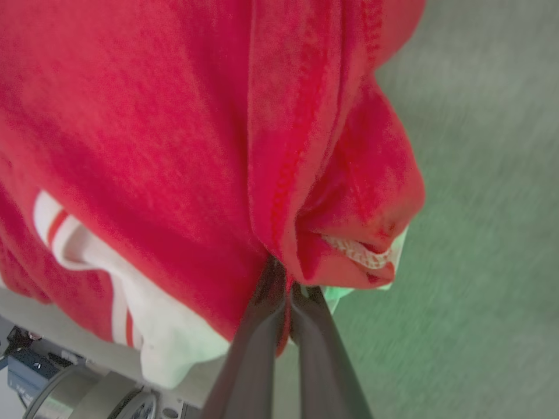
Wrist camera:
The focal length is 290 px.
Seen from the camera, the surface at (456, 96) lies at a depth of 0.08m.
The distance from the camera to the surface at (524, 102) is 0.07m.
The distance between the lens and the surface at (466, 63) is 0.07m.
